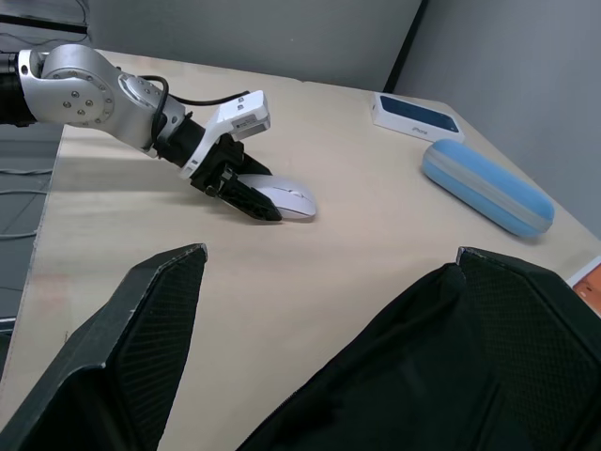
What's the distance to the surface at [528, 240] from the camera position in metres?
Around 0.516 meters
please estimate depth for the surface at [536, 197]
Answer in metres.
Around 0.506 meters
What's the z-distance of the surface at [163, 228] from the camera in metres?
Around 0.331 meters
Who is nearer to the camera, the surface at [122, 84] or the mouse @ [285, 199]?
The surface at [122, 84]
Is the surface at [90, 88] at less than 0.7 meters from the camera?
Yes
As seen in the photo, which lies farther from the camera: the surface at [226, 239] or the surface at [326, 371]?
The surface at [226, 239]
Tell me the distance between the mouse @ [285, 199] and the surface at [226, 239]. Answer in metres.
Around 0.088 meters
